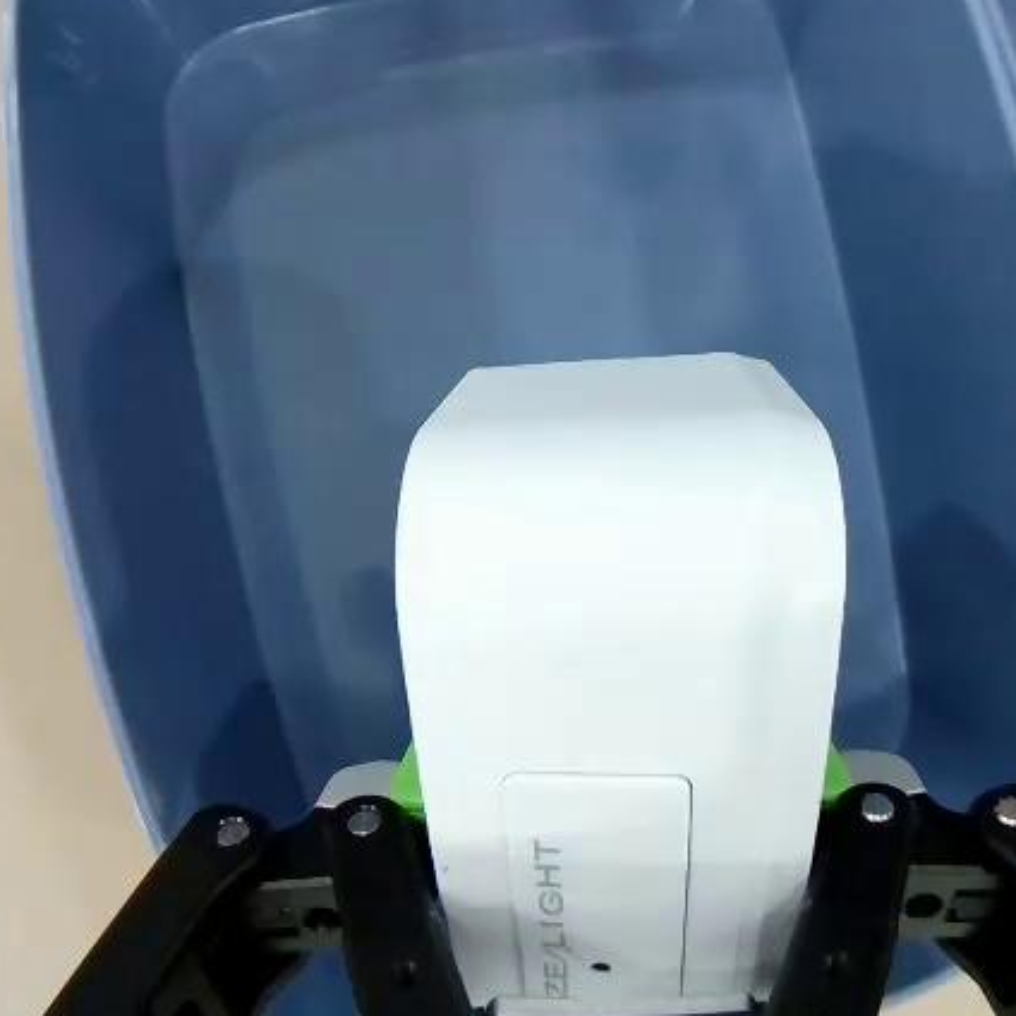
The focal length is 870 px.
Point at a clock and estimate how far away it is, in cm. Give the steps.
Position in the image: (619, 595)
Endpoints: (405, 689), (833, 683)
Apparent span = √((833 - 405)² + (689 - 683)²) = 428 px
True span ≈ 4.6 cm
Distance = focal length × true span / apparent span = 870 × 4.6 / 428 = 9.4 cm
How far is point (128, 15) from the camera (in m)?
0.169
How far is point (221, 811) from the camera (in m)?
0.103
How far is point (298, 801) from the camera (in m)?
0.219
